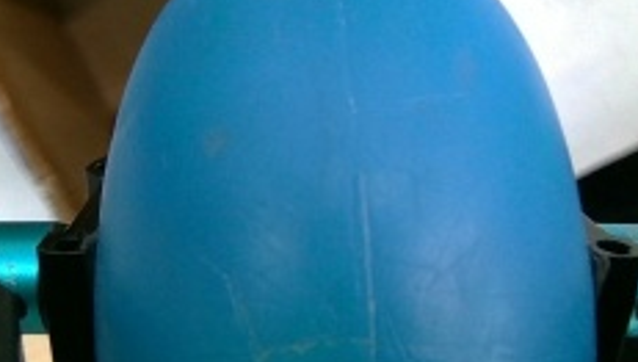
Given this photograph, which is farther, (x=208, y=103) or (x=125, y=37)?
(x=125, y=37)

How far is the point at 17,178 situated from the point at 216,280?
1.220 feet

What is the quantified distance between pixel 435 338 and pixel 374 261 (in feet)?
0.04

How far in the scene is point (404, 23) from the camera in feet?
0.26

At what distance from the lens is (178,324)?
0.07m

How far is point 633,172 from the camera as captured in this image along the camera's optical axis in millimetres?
586

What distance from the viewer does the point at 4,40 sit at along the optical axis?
25.3 centimetres

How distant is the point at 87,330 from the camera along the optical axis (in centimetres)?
8.4

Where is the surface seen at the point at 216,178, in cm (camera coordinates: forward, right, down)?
(7.1, -1.2, 0.0)

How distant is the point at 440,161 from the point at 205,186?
0.03m

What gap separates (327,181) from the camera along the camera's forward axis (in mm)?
70

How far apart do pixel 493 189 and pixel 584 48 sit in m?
0.40

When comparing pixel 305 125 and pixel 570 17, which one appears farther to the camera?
pixel 570 17

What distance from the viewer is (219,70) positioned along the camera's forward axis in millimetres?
76

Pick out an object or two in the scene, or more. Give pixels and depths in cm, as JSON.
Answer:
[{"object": "bottle", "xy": [343, 192], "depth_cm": 7.0}]

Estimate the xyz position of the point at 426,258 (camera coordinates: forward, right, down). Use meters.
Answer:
(0.069, 0.012, 0.009)

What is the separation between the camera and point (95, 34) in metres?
0.36

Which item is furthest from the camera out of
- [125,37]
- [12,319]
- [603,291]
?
[125,37]
